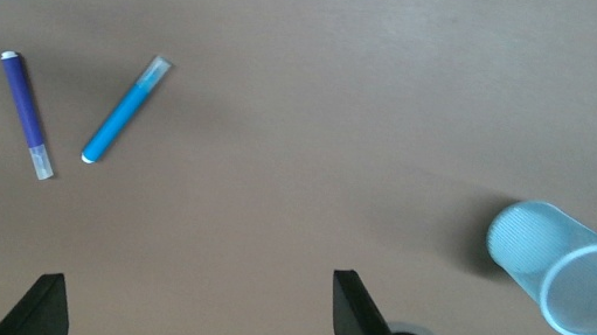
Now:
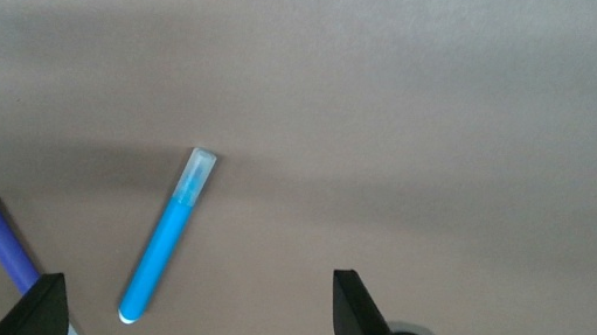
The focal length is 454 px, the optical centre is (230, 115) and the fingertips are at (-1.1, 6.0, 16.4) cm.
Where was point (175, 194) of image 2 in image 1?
[138, 82]
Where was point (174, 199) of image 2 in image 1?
[137, 85]
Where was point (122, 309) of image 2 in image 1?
[84, 152]
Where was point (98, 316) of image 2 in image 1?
[68, 156]
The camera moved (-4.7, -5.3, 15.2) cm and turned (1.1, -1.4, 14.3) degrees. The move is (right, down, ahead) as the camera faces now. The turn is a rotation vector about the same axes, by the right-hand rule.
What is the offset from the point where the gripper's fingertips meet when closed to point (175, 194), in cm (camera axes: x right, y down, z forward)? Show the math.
In image 1: (138, 82)
Lens distortion: small
Without the rotation = (138, 82) rotated by (-1.1, 1.4, -14.3) degrees = (145, 113)
Shift in y = 113 − 194 = -81 px
Pixels from centre = 113 − 115 = -2 px
Depth = (focal length × move down − pixels from centre × move ahead) ÷ shift = (454 × (-5.3) − (-2) × 15.2) ÷ (-81) = (-2406.2 − (-30.4)) ÷ (-81) = -2375.8 ÷ (-81) = 29.3 cm
Right of the camera = (x − centre x) × depth ÷ focal length = (175 − 230) × 29.3 ÷ 454 = -3.5 cm
Down from the camera = (y − centre y) × depth ÷ focal length = (194 − 115) × 29.3 ÷ 454 = 5.1 cm
Offset = (right, down, depth) − fingertips = (-3.5, 5.1, 29.3) − (-1.1, 6.0, 16.4) = (-2.4, -0.9, 12.9) cm
Between the fingers? no
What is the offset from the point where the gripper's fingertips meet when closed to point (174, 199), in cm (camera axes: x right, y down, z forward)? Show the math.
In image 1: (137, 85)
Lens distortion: small
Without the rotation = (137, 85) rotated by (-1.1, 1.4, -14.3) degrees = (145, 116)
Shift in y = 116 − 199 = -83 px
Pixels from centre = 116 − 115 = 1 px
Depth = (focal length × move down − pixels from centre × move ahead) ÷ shift = (454 × (-5.3) − 1 × 15.2) ÷ (-83) = (-2406.2 − 15.2) ÷ (-83) = -2421.4 ÷ (-83) = 29.2 cm
Right of the camera = (x − centre x) × depth ÷ focal length = (174 − 230) × 29.2 ÷ 454 = -3.6 cm
Down from the camera = (y − centre y) × depth ÷ focal length = (199 − 115) × 29.2 ÷ 454 = 5.4 cm
Offset = (right, down, depth) − fingertips = (-3.6, 5.4, 29.2) − (-1.1, 6.0, 16.4) = (-2.5, -0.6, 12.8) cm
Between the fingers? no
